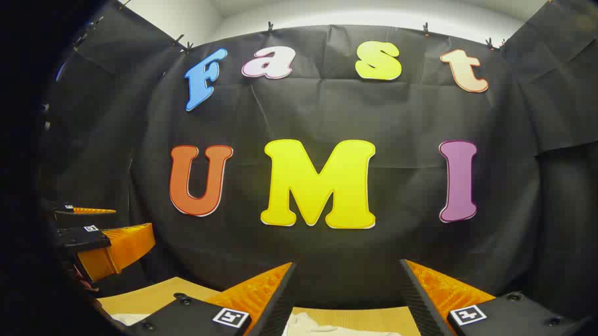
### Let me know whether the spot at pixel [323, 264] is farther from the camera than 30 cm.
Yes.

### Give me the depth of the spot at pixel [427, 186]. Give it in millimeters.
About 566 mm.

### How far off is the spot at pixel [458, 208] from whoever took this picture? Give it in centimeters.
About 53.0 cm.

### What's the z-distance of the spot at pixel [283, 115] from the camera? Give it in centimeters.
About 72.4 cm.

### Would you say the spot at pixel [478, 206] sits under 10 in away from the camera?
No.

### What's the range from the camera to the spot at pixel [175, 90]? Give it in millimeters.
About 851 mm.

